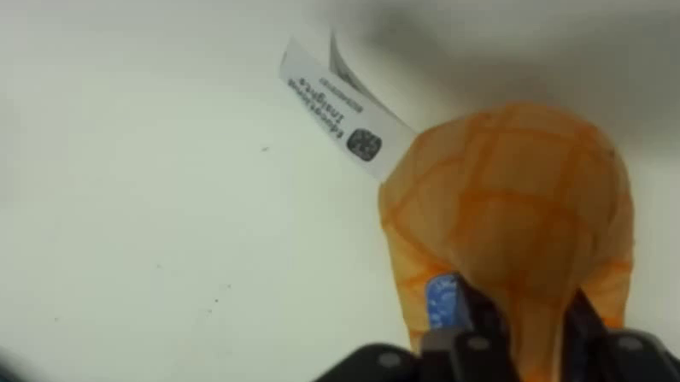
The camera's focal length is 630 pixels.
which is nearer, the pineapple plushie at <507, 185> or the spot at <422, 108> pineapple plushie at <507, 185>
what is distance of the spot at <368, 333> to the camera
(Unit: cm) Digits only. 26.2
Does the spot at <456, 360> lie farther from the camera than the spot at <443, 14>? nope
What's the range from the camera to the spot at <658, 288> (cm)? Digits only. 21.0
